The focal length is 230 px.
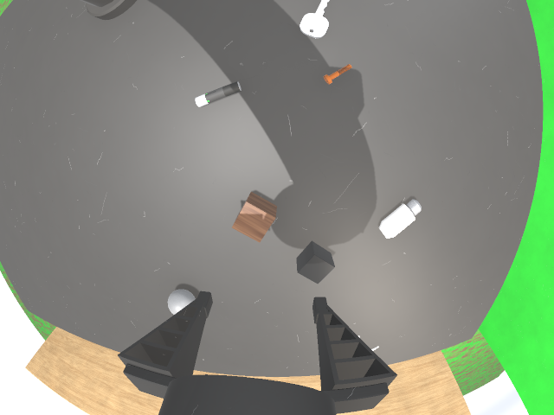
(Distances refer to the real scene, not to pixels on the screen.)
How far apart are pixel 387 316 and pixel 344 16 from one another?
39.3 centimetres

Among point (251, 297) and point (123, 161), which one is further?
point (251, 297)

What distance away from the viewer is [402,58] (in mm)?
176

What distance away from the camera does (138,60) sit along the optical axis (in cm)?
18.3

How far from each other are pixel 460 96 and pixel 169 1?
1.118 feet

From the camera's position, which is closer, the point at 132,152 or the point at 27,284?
the point at 132,152

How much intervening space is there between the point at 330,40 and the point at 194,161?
0.183 m

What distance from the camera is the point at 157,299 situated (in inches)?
11.89

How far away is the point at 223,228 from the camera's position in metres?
0.251

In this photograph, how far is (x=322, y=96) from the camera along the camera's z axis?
7.77 inches

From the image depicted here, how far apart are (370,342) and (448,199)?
26.4cm

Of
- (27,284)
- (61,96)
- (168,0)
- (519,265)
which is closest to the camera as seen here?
(168,0)

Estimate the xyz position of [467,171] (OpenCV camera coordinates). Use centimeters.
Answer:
(23.5, -4.4, 21.4)

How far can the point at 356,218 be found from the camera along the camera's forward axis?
24.1cm

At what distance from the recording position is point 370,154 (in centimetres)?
21.5

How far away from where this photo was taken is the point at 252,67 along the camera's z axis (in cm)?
18.9

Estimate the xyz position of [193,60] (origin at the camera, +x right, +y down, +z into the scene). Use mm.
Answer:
(-83, -145, 186)
